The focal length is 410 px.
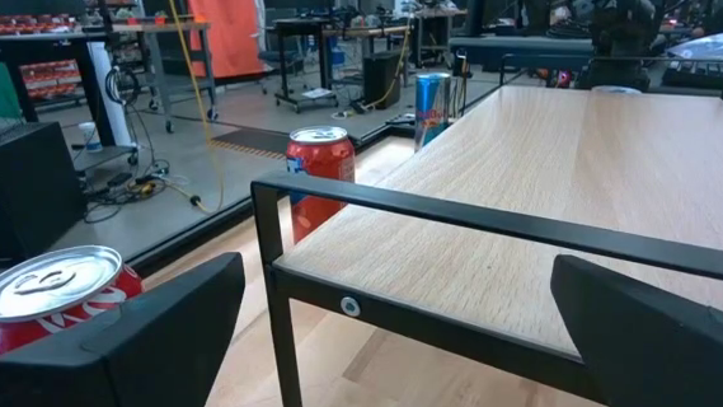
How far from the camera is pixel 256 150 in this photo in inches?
138.26

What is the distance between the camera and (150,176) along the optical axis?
119.41 inches

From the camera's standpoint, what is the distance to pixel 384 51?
17.637ft

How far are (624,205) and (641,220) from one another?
16 mm

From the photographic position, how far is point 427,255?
0.16 meters

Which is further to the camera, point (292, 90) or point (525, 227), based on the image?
point (292, 90)

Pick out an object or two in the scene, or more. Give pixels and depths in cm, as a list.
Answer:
- red can [47,298]: 17.6 cm

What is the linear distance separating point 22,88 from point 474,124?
345.6 cm

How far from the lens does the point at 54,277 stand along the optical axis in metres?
0.19

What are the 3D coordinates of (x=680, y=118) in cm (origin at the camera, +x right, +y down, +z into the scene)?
(24.8, -6.6, 31.5)

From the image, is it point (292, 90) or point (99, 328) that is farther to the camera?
point (292, 90)

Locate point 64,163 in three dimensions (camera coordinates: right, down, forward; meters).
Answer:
(-1.726, -0.233, 2.369)

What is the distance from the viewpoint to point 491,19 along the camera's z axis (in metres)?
1.15

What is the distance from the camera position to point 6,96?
2.78 meters

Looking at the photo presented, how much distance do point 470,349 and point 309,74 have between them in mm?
5956

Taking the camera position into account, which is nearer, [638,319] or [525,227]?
[638,319]

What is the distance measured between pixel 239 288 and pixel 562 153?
22.6 cm

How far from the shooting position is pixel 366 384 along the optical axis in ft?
0.92
